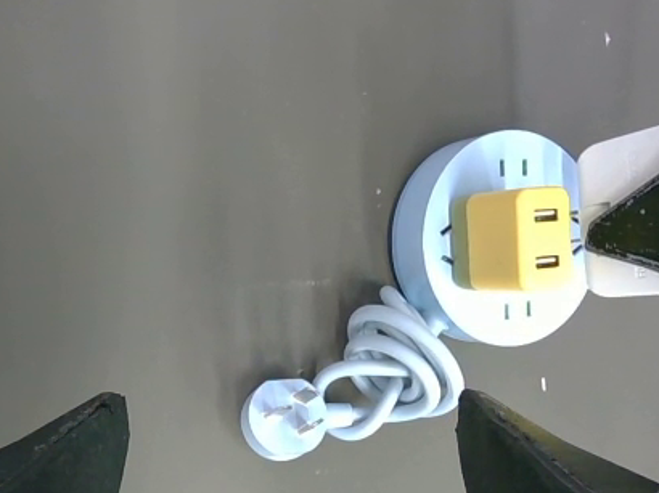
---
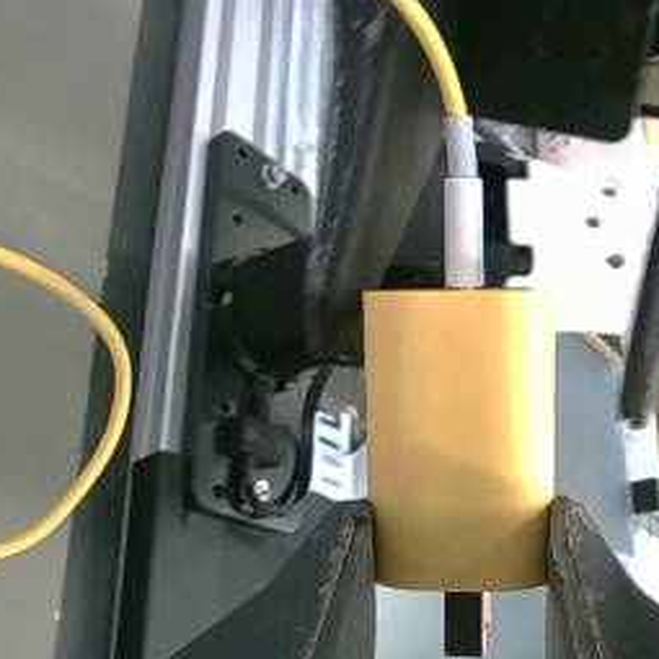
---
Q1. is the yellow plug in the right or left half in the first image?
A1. right

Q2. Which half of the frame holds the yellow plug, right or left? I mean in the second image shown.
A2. right

